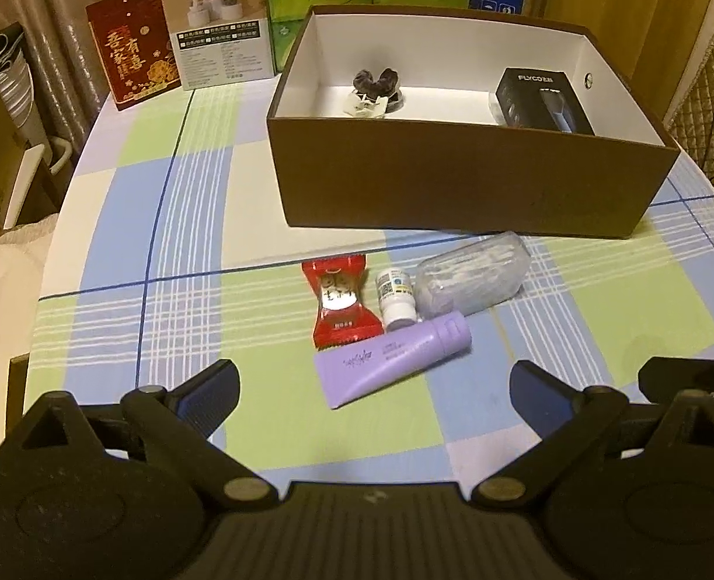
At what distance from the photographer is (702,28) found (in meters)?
0.65

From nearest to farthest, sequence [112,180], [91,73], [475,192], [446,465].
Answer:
[446,465]
[475,192]
[112,180]
[91,73]

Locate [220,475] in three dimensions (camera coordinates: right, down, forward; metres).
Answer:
(-0.023, 0.031, 0.066)

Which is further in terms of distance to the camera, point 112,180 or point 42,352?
point 112,180

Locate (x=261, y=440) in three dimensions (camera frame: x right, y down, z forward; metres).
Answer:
(-0.068, 0.107, 0.291)

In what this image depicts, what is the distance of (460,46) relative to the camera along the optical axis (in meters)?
0.46

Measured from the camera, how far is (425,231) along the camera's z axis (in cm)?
38.9

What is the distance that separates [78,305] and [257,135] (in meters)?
0.27

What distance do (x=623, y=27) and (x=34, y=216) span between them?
1628 millimetres

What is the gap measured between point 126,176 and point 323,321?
30.7 cm

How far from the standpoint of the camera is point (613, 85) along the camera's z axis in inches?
14.67

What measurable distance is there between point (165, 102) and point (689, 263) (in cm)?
67.7

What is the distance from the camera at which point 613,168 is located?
0.30 metres

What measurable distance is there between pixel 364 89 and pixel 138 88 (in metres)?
0.32

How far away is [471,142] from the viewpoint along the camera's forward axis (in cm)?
29.6

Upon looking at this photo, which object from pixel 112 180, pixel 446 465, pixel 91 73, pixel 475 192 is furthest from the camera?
pixel 91 73

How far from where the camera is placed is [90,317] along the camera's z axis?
1.125 feet

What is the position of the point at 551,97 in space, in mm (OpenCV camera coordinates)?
(206, -202, 396)

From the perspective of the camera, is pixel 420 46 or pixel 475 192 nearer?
pixel 475 192

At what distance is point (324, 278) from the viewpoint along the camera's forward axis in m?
0.34

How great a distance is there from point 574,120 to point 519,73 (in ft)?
0.26

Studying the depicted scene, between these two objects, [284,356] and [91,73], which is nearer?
[284,356]

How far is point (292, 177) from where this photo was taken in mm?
339
